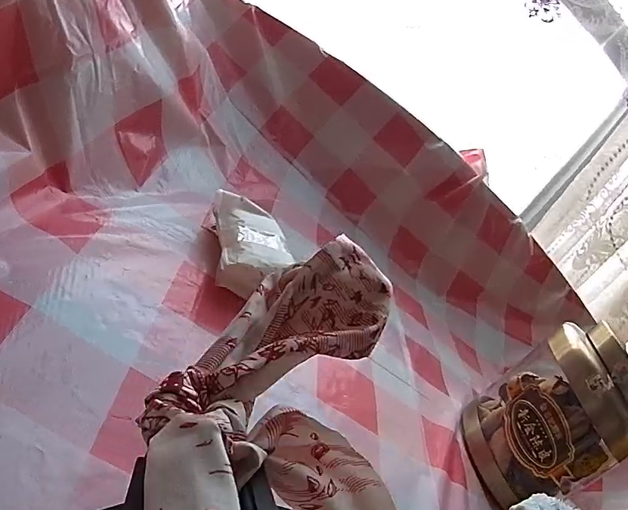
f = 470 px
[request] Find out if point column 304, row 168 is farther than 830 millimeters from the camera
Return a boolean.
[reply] False
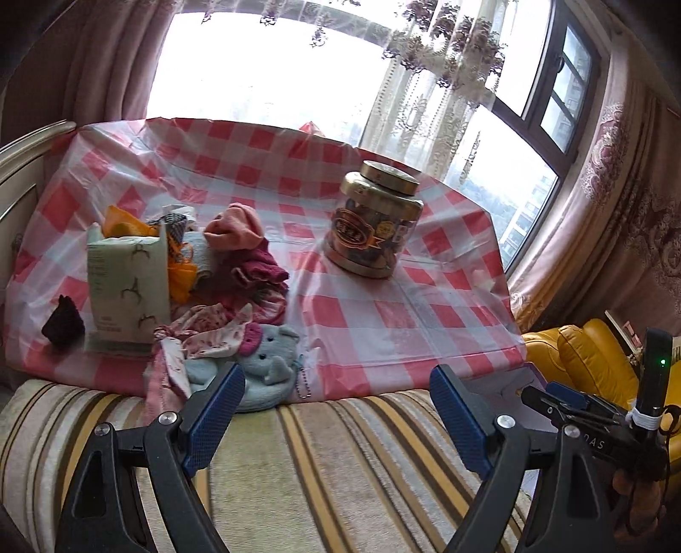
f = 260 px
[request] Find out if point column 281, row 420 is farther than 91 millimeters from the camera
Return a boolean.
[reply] True
